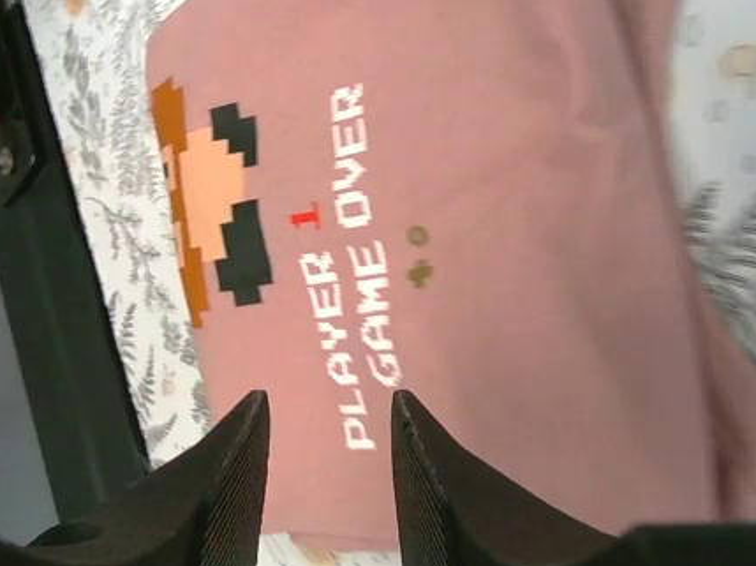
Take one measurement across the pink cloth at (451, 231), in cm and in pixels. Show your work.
Physical size ≈ 19.1 cm
Edge pixels: (186, 292), (671, 182)
Size in the image = √((671 − 186)² + (292 − 182)²) = 497 px
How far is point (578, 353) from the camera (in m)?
0.22
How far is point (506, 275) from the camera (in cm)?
22.5
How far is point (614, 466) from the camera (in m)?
0.22
